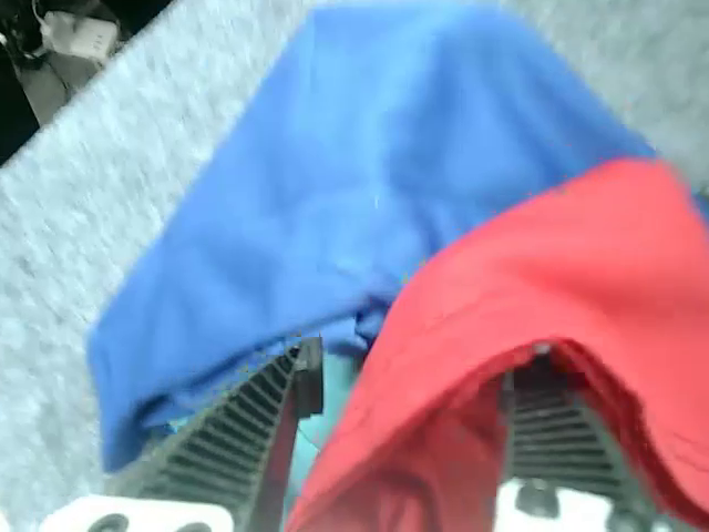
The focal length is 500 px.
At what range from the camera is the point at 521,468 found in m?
0.085

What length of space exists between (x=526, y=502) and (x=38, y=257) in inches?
11.01

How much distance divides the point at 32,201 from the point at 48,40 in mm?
1378

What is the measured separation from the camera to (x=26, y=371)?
0.259 metres

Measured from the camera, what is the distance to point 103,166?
0.274 m

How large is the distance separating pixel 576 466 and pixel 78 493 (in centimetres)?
24.3

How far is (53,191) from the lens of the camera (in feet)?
0.909

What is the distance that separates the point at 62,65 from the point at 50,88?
0.069m

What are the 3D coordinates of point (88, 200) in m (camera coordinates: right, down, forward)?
(-0.143, -0.036, 0.272)

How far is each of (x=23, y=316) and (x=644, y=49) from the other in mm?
335

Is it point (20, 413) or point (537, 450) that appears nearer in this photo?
point (537, 450)

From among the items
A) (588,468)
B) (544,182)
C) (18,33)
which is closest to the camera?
(588,468)

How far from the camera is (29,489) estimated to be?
24.6 cm

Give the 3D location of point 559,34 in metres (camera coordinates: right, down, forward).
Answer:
(0.098, -0.110, 0.237)

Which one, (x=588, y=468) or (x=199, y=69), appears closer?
(x=588, y=468)

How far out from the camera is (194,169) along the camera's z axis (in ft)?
0.867

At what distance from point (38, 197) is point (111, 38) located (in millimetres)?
1273

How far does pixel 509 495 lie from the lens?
0.076 meters

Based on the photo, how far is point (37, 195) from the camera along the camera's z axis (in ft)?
0.913

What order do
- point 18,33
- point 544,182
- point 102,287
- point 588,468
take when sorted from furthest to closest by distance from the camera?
point 18,33, point 102,287, point 544,182, point 588,468

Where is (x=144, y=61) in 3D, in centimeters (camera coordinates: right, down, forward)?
(-11.6, -11.5, 28.2)

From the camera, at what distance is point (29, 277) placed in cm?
27.0

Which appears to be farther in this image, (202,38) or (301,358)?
(202,38)
